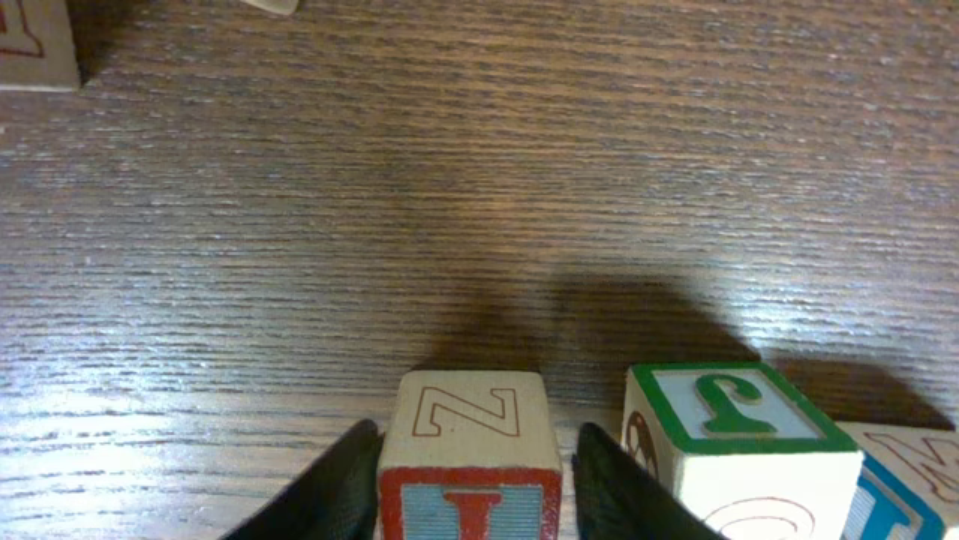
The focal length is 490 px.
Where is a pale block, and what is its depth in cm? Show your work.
Pixel: (471, 467)
Edge pixels: (381, 455), (558, 455)
Size in pixels = 558 - 381 = 177 px
Physical size ≈ 2.8 cm
Depth = focal length · physical size / size in pixels = 490 · 2.8 / 177 = 7.8 cm
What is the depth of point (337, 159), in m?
0.093
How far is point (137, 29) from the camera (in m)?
0.086
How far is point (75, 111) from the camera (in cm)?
9.0
